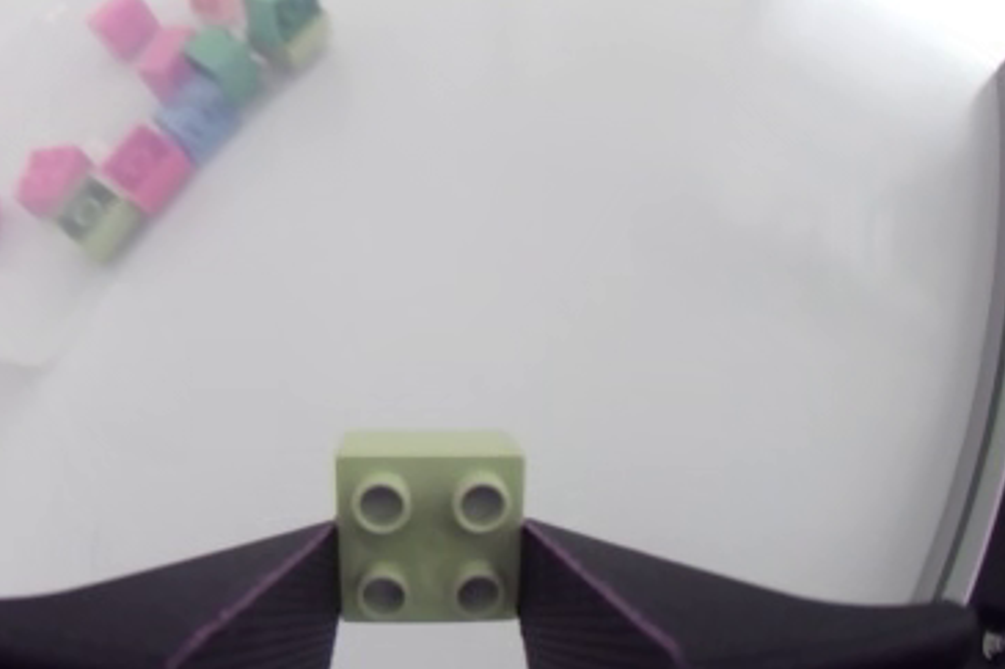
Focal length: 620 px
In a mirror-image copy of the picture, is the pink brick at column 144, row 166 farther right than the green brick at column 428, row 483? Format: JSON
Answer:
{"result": "yes"}
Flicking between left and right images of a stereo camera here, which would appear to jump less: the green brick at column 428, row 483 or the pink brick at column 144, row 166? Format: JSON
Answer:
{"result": "the pink brick"}
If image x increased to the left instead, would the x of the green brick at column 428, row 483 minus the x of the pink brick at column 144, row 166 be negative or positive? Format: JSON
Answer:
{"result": "negative"}
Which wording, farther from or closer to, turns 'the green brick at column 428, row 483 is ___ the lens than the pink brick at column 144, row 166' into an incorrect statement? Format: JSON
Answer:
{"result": "farther from"}
